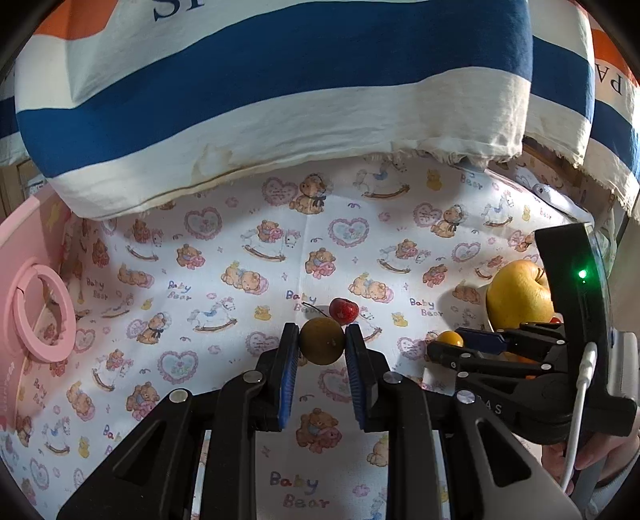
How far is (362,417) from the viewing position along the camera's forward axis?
6.8cm

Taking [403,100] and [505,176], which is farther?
[505,176]

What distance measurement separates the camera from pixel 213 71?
0.10m

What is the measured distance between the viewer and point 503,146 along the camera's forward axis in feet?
0.28

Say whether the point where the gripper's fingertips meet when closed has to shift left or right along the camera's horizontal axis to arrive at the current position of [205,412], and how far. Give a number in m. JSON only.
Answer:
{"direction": "left", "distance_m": 0.037}

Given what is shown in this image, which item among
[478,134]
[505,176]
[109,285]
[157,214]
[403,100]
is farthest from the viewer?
[505,176]

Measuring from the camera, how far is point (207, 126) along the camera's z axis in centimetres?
11.6

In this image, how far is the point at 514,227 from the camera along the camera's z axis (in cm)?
20.5

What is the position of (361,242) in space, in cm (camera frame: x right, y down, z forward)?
(4.1, -2.3, 22.7)

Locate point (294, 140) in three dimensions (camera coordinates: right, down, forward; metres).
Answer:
(-0.014, -0.073, 0.128)

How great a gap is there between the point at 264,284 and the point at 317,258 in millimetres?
59

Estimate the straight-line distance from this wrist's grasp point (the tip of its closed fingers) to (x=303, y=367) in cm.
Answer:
6.7

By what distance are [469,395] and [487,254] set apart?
0.23 meters

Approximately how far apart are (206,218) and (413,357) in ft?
0.72

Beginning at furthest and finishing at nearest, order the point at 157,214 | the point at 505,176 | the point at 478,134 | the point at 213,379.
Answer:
the point at 505,176 > the point at 157,214 > the point at 213,379 > the point at 478,134

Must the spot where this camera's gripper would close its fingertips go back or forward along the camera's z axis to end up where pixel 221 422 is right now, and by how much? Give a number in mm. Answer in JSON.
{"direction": "back", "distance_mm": 76}

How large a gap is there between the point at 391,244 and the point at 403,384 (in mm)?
169

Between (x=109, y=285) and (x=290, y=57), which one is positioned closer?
(x=290, y=57)

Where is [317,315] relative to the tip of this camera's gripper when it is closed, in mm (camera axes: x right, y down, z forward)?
(0, 10, 94)

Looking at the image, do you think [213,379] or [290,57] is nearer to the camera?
[290,57]

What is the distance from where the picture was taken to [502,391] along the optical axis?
0.09 metres

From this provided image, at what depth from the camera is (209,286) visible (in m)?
0.23

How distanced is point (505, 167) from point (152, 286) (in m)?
0.49

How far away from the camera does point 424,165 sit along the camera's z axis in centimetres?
18.3

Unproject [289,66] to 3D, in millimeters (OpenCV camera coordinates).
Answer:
(-16, -112, 103)

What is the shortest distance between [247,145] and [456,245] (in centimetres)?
21.4

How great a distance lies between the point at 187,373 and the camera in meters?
0.16
